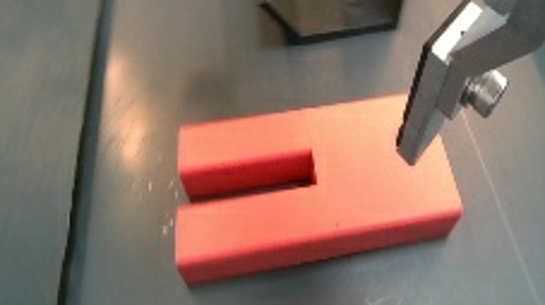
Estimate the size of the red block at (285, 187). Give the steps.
Real size ~ 15.1 cm
Edges: (188, 204), (446, 161)
Apparent size = sqrt((446 - 188)**2 + (204 - 161)**2) = 262 px
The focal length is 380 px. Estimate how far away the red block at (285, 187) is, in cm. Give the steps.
Depth = focal length * real size / apparent size = 380 * 15.1 / 262 = 21.9 cm
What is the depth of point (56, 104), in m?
0.228
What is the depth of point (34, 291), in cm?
18.3
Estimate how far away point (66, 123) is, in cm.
22.8
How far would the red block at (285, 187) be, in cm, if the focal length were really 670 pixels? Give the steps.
Depth = focal length * real size / apparent size = 670 * 15.1 / 262 = 38.6 cm
